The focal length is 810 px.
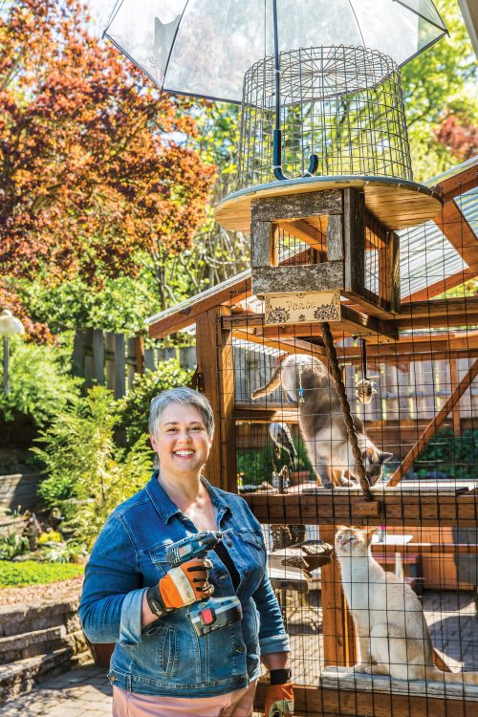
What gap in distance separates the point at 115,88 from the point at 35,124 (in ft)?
4.56

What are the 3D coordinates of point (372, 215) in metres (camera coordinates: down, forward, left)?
(-0.65, 3.68, -0.60)

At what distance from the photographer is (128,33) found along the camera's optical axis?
4.09 m

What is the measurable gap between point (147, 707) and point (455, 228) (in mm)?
4049

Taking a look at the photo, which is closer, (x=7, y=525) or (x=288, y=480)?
(x=288, y=480)

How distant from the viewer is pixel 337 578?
6020mm

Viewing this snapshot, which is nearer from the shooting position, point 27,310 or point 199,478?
point 199,478

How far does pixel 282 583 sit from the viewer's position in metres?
5.64

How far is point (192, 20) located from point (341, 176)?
144cm

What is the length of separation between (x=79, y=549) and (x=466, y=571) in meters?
5.24

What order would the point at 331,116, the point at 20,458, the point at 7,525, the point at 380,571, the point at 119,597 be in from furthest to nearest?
the point at 20,458
the point at 7,525
the point at 380,571
the point at 331,116
the point at 119,597

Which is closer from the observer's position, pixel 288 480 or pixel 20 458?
pixel 288 480

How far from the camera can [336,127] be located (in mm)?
3652

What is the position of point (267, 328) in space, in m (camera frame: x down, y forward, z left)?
(-0.18, 4.95, -0.17)

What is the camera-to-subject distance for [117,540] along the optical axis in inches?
106

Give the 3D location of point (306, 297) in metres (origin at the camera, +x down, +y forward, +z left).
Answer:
(-0.26, 3.43, -0.28)

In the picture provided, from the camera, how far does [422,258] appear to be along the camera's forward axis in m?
6.83

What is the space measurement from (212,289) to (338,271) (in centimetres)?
180

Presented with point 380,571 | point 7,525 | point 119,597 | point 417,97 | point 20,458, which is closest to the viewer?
point 119,597

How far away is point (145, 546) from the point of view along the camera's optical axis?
2.71m

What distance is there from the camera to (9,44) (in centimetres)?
1130

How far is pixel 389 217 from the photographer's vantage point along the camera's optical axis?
372 centimetres

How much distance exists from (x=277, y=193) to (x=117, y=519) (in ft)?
4.67
